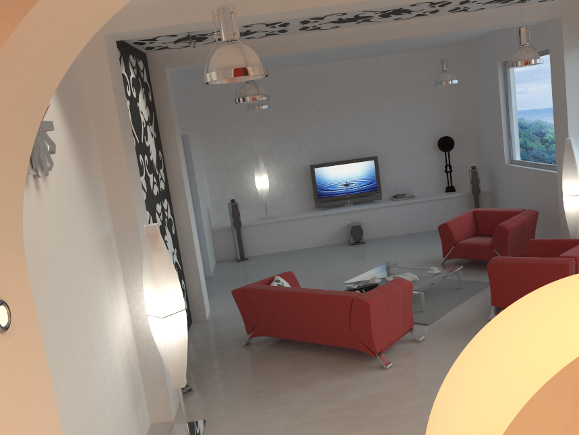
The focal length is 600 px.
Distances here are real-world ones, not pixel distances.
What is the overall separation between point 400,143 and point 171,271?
26.8 ft

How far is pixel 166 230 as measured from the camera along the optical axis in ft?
23.5

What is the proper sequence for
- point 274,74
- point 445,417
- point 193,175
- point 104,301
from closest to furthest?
point 445,417, point 104,301, point 193,175, point 274,74

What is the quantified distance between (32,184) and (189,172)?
267 inches

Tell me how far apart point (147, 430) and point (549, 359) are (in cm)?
415

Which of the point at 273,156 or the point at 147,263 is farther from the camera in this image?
the point at 273,156

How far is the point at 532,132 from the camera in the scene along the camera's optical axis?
965 centimetres

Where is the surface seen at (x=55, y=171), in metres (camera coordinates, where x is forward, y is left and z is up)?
(3.89, 1.50, 0.29)

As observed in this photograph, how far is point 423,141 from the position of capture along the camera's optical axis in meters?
12.1

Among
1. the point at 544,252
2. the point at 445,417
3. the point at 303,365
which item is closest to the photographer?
the point at 445,417

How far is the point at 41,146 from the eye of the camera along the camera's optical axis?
353 centimetres

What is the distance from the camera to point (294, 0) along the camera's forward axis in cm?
478

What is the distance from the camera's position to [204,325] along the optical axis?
7814mm

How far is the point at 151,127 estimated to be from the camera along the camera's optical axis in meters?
7.22

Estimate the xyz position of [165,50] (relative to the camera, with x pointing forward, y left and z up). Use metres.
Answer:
(7.42, 1.52, 2.05)

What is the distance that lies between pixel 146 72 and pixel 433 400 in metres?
5.04

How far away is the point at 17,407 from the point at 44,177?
2.09m

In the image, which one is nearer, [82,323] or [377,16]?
[82,323]

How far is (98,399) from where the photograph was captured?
405 cm

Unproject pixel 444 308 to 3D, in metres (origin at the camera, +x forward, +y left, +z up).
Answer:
(7.12, -1.87, -1.09)

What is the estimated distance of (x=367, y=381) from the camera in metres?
5.48

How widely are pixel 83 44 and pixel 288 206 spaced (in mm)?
10228
